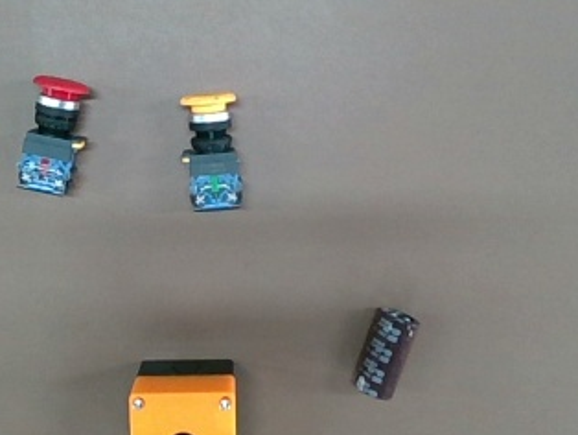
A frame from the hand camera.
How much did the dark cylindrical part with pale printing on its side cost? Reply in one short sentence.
I can't tell its price from the photo.
How far away from the viewer does the yellow-capped button near (210,153) sit, in mm?
491 millimeters
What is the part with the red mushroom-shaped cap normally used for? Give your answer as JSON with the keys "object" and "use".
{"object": "red mushroom-head push button", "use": "pressed by hand to switch an electrical circuit, often to stop a machine"}
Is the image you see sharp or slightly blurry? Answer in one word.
Blurry
